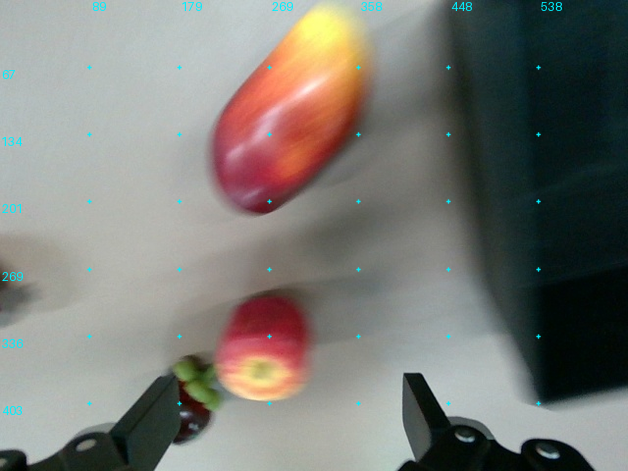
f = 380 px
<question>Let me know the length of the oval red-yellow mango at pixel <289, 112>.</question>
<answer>12.7 centimeters</answer>
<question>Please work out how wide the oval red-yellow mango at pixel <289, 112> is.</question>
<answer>6.0 centimeters</answer>
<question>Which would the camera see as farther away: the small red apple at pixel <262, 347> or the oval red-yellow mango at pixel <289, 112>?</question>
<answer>the small red apple</answer>
